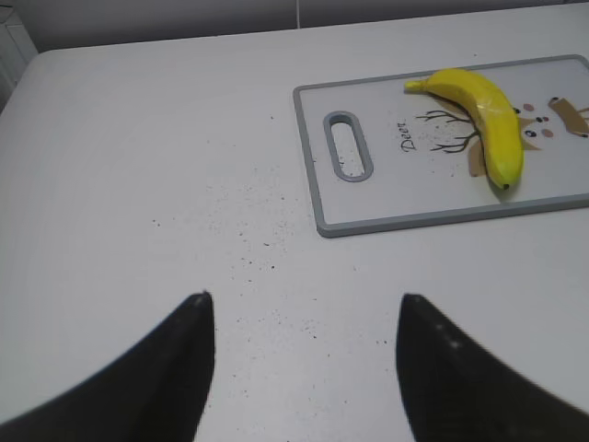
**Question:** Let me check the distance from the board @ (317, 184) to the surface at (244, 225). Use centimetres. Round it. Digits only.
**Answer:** 8

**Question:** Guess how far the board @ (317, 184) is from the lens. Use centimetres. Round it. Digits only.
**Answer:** 45

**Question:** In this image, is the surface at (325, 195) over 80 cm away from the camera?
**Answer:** no

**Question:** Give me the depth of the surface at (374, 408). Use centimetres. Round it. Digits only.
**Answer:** 32

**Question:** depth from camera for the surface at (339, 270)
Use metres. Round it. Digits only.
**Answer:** 0.39

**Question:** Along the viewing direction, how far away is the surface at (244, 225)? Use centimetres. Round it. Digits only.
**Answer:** 43

